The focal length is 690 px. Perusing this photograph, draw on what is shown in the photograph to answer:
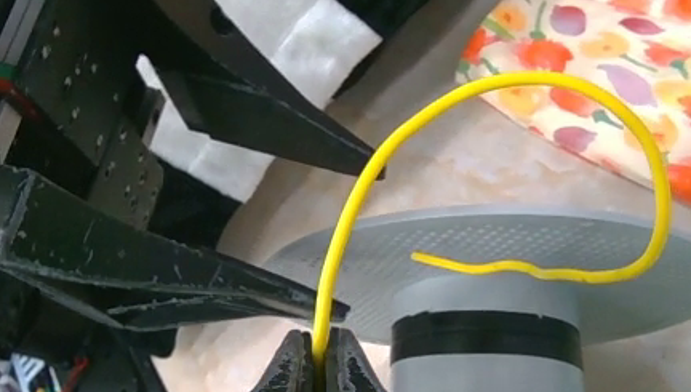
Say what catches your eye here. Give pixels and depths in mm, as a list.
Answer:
- spool [487, 324]: 236 mm

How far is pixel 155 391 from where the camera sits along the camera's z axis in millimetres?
519

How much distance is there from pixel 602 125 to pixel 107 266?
30.7 cm

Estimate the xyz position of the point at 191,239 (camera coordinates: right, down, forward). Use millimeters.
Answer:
(-101, 29, 454)

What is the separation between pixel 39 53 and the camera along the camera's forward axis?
0.172m

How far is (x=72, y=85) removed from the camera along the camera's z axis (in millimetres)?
187

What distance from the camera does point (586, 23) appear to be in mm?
440

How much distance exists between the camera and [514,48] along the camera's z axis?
451 mm

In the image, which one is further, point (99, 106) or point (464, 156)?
point (464, 156)

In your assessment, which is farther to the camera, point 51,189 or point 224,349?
point 224,349

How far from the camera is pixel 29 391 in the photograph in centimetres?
59.4

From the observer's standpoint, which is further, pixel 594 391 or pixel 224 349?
pixel 224 349

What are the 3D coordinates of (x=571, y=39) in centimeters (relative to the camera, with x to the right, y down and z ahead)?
(14.1, -9.7, 44.0)

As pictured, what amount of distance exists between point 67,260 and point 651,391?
0.982 feet

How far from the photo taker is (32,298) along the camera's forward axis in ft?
1.667

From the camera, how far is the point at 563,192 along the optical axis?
41.5 cm

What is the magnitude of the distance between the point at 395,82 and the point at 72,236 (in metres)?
0.372
